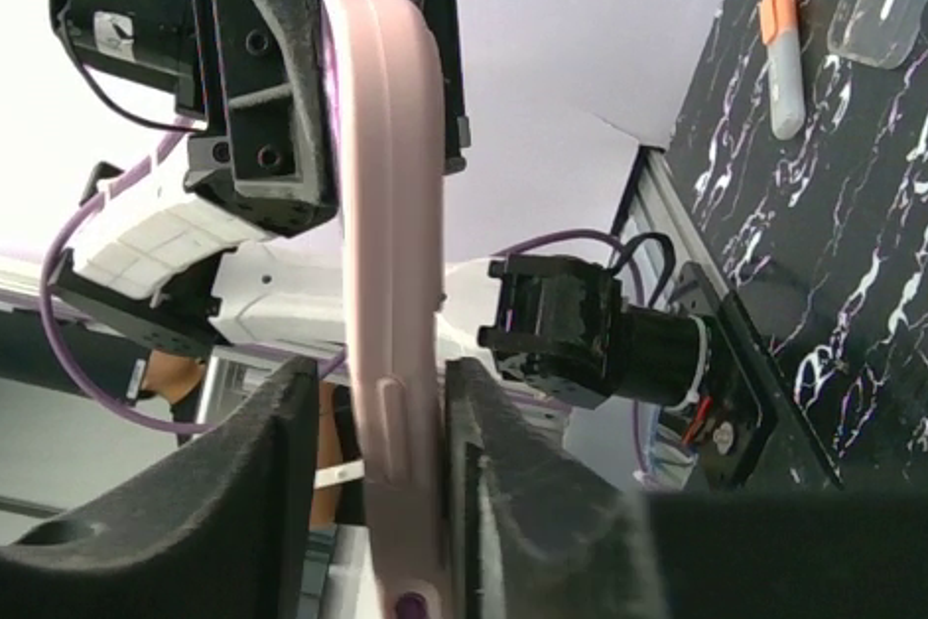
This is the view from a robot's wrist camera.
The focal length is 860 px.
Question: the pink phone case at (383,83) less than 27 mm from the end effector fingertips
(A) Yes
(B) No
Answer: (B) No

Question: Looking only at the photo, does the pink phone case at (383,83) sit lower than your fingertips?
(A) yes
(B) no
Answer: (B) no

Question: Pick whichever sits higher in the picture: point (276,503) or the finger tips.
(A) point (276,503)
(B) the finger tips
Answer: (B) the finger tips

